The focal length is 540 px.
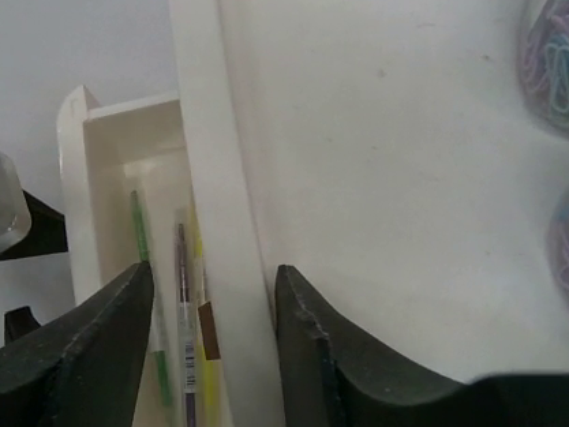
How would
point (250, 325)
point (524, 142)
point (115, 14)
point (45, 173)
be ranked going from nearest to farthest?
point (250, 325), point (524, 142), point (45, 173), point (115, 14)

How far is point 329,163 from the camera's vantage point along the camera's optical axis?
0.549 feet

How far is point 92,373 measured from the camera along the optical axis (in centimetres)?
8.3

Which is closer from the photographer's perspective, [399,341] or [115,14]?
[399,341]

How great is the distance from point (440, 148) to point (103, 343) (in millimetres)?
119

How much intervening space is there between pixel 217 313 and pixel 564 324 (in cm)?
9.6

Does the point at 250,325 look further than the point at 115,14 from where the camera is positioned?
No

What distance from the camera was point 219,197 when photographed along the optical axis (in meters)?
0.153

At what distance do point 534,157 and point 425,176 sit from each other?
3.2 cm

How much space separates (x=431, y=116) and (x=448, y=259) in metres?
0.045

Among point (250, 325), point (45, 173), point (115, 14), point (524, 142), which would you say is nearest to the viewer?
point (250, 325)

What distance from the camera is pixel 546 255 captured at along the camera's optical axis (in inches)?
6.31

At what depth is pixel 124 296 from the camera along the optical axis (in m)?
0.114

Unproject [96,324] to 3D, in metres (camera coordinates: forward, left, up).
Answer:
(0.095, 0.034, -0.020)

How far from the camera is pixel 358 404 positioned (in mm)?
48

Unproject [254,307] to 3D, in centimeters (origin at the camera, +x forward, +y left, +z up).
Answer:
(14.7, 0.8, -2.6)

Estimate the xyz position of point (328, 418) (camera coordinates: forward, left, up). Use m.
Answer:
(0.062, -0.005, -0.024)

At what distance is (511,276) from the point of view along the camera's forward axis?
159mm

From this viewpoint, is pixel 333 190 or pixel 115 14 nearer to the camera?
pixel 333 190

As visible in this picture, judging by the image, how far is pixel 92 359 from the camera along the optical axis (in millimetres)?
85

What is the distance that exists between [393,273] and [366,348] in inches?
2.83

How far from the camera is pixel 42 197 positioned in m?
0.395

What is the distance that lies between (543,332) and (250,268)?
8.3 cm
